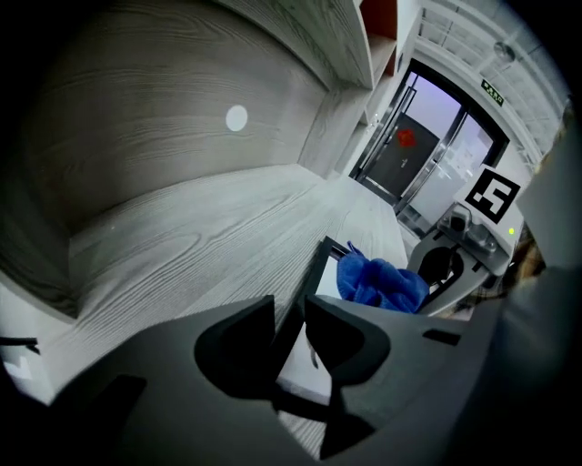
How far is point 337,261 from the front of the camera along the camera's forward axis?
18.3 cm

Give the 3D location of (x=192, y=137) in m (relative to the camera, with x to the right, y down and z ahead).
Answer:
(-0.156, -0.150, 0.165)

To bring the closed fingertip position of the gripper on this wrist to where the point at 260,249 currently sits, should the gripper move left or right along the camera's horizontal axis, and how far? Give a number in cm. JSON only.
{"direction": "left", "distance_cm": 4.4}

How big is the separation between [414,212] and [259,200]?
328.3cm

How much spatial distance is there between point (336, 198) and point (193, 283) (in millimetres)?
378

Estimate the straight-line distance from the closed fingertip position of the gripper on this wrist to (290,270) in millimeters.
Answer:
47

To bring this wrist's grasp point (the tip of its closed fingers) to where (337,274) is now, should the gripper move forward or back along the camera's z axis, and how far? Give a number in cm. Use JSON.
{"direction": "forward", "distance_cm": 5.5}

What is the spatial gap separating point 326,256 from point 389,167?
3622mm

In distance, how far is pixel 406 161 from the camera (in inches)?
90.85

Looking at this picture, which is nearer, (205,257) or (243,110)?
(205,257)

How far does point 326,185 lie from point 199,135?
0.37m

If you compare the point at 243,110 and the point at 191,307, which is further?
the point at 243,110

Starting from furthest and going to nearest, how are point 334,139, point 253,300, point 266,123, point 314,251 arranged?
point 334,139, point 266,123, point 314,251, point 253,300

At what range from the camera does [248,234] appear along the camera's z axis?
0.17 metres

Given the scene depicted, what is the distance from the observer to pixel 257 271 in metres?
0.14

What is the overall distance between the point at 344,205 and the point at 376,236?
120 mm

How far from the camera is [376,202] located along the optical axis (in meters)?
0.54

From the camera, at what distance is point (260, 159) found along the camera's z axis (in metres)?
0.33

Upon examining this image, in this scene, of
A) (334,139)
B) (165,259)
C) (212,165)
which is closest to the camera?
(165,259)

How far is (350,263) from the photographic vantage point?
0.523 feet

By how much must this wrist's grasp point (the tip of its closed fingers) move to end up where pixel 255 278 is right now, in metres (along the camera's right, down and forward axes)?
(-0.043, -0.005, 0.024)

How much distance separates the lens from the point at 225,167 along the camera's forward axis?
260 mm

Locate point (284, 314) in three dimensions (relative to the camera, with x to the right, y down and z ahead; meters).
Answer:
(-0.006, 0.078, 0.118)

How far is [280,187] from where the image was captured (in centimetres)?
29.8

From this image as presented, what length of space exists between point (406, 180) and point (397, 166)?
1.346ft

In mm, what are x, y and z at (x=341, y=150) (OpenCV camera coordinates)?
(170, -270, 401)

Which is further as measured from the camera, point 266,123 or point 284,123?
point 284,123
